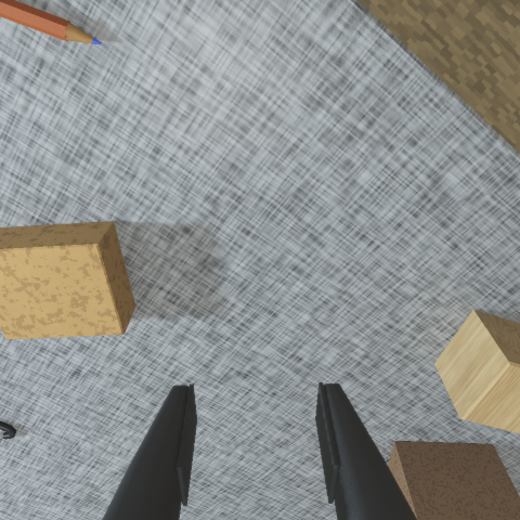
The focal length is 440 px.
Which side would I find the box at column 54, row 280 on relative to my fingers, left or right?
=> left
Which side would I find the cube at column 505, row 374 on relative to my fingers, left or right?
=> right
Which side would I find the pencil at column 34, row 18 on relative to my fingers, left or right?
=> left
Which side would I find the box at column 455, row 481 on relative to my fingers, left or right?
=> right
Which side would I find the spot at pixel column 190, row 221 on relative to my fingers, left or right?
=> left
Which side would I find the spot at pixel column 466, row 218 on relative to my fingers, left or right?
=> right
